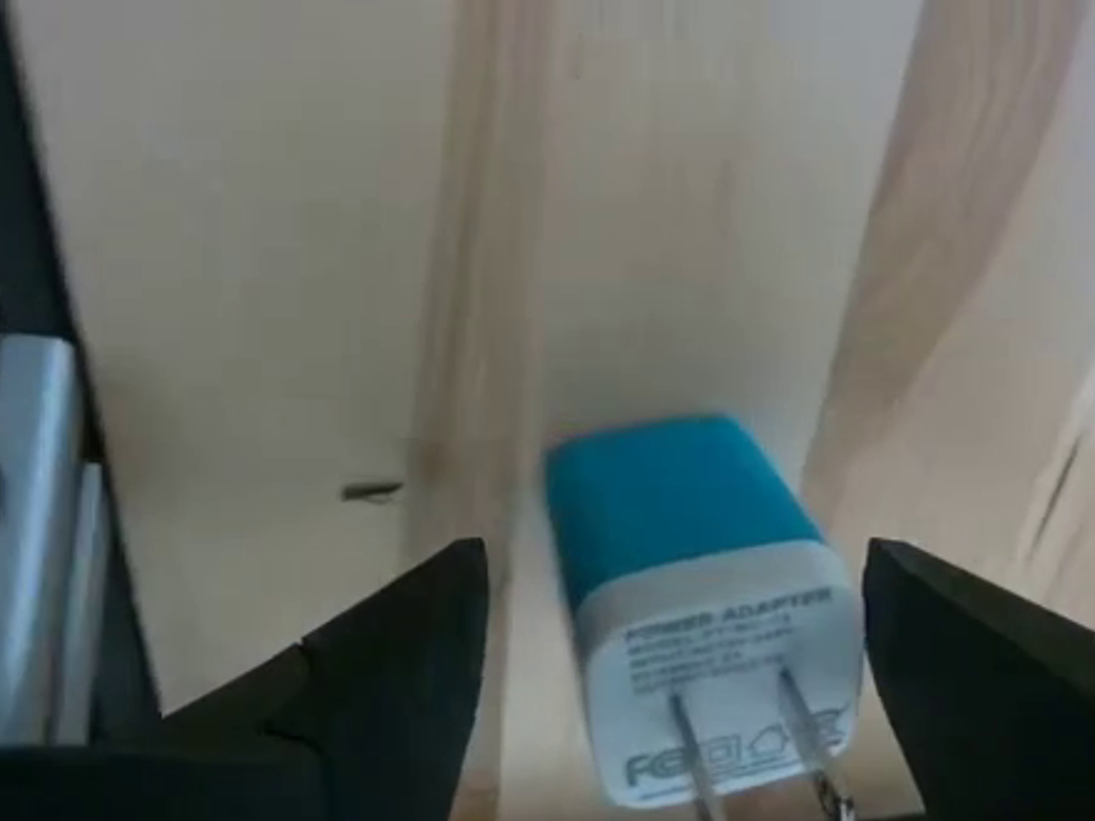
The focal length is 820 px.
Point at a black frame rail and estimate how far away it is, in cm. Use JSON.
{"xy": [6, 175], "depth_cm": 8.4}
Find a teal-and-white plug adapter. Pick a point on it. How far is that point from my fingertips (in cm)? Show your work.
Where the fingertips would meet: at (692, 585), depth: about 10.9 cm
Teal-and-white plug adapter: at (700, 605), depth: about 8.5 cm
Forward = object depth - fingertip depth = 8.5 - 10.9 = -2.4 cm
Right of the fingertips: about -0.1 cm
Down from the fingertips: about -0.2 cm
Total distance = sqrt(forward^2 + right^2 + down^2) = sqrt((-2.4)^2 + (-0.1)^2 + (-0.2)^2) = 2.4 cm
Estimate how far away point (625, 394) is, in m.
0.111
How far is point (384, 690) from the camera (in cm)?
6.9
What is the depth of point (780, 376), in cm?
11.4
